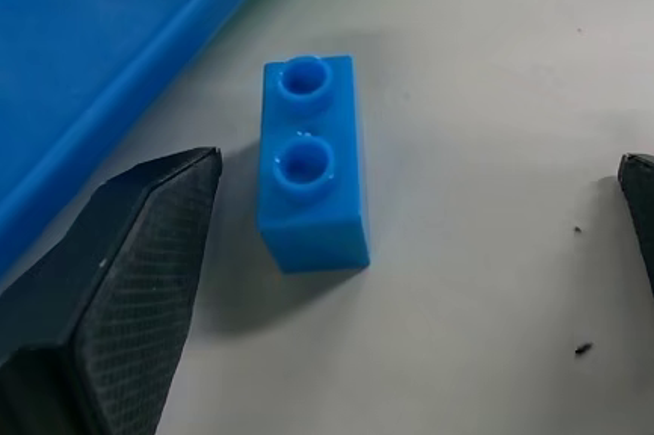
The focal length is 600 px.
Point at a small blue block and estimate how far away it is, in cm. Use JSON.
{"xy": [311, 207], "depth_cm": 8.5}
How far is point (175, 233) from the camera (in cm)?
7.9
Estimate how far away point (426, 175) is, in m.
0.10
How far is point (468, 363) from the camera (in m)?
0.09
